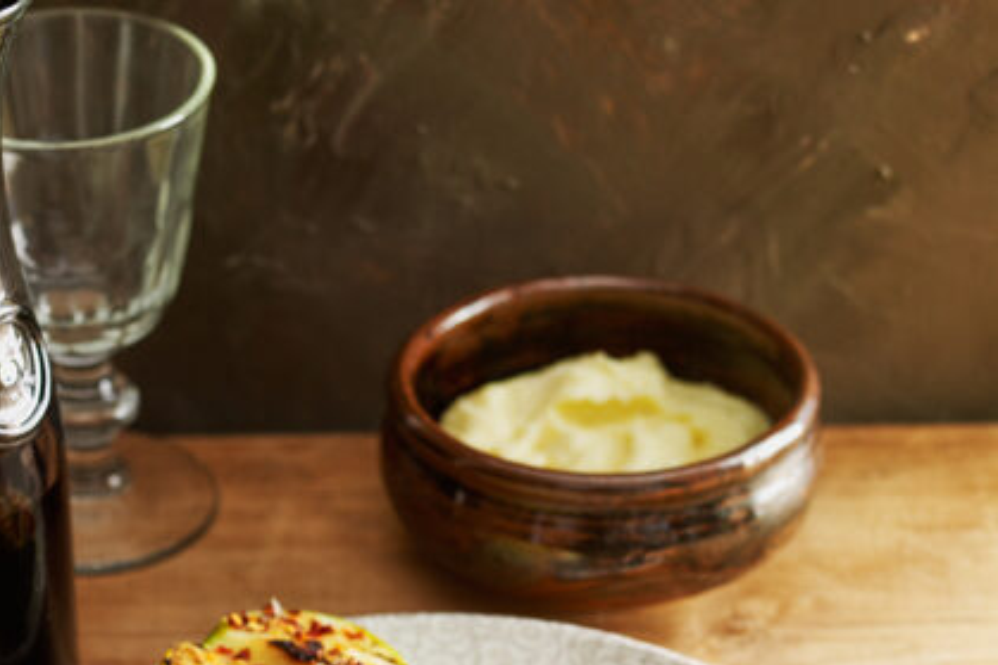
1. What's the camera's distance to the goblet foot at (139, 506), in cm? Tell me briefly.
The depth of the goblet foot at (139, 506) is 89.6 cm.
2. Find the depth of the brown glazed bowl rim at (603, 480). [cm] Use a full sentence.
Measured from the camera, the brown glazed bowl rim at (603, 480) is 79.1 cm away.
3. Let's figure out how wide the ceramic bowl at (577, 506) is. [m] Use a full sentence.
The true width of the ceramic bowl at (577, 506) is 0.134 m.
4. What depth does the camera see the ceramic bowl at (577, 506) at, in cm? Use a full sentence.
Looking through the camera, the ceramic bowl at (577, 506) is about 79.5 cm away.
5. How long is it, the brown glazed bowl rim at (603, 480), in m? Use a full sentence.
Tip to tip, the brown glazed bowl rim at (603, 480) measures about 0.132 m.
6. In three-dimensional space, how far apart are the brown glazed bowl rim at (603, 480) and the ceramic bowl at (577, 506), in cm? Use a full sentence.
Between the brown glazed bowl rim at (603, 480) and the ceramic bowl at (577, 506), the distance is 1.1 cm.
